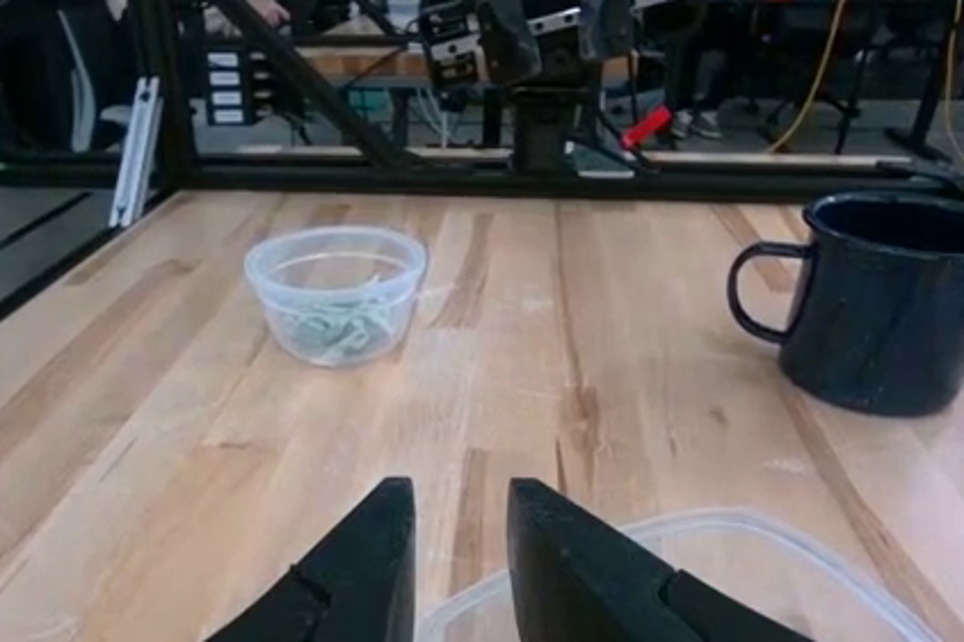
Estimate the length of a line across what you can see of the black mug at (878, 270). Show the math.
Actual span ≈ 12.5 cm
Edges: (809, 391), (921, 195)
Span in pixels = √((921 - 809)² + (391 - 195)²) = 226 px
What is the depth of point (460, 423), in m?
0.393
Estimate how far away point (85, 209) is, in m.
0.728
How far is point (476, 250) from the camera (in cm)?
61.0
